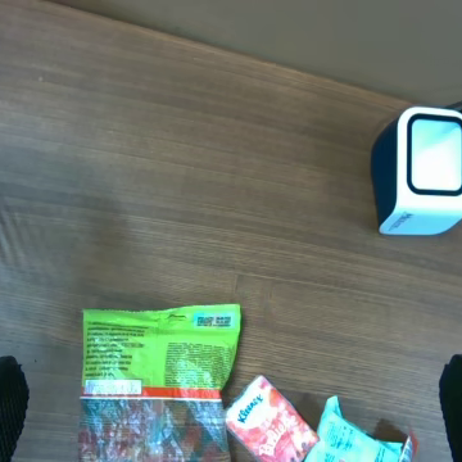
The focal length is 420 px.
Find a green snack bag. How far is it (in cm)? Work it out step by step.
Location: (159, 353)
Edge pixels: (82, 383), (225, 383)
Apparent size = 225 − 82 = 143 px
Real size ≈ 12.1 cm
Distance from the camera = focal length × real size / apparent size = 420 × 12.1 / 143 = 35.5 cm
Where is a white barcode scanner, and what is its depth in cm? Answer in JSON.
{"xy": [421, 152], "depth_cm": 42.9}
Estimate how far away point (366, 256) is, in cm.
46.5
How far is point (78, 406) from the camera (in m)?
0.362
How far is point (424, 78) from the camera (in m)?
0.518
